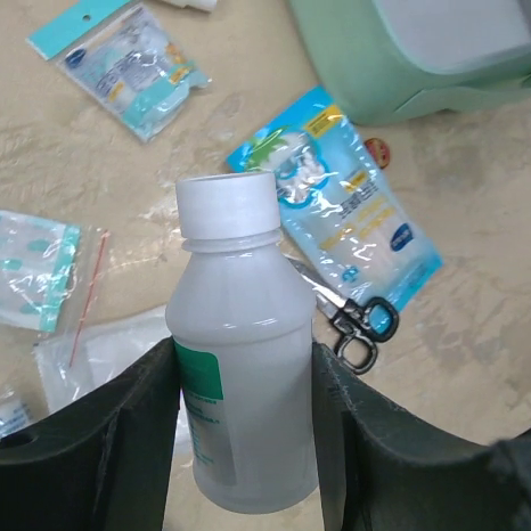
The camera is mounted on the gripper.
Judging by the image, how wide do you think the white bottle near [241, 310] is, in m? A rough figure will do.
0.04
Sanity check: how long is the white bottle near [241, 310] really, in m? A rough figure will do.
0.10
